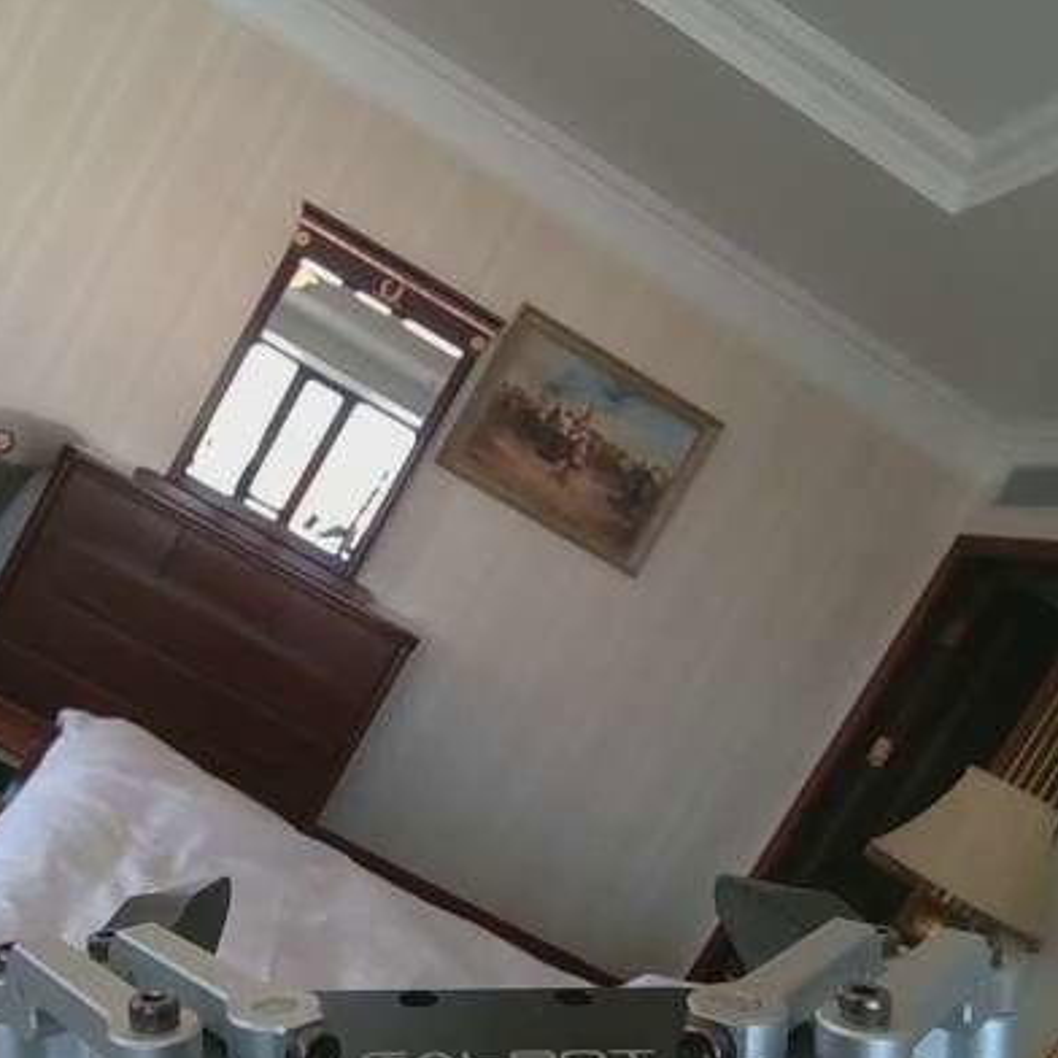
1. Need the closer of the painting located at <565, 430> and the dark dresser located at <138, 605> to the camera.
the dark dresser
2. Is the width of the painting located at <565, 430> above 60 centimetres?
yes
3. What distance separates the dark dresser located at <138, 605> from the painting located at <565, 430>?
roughly 1516 millimetres
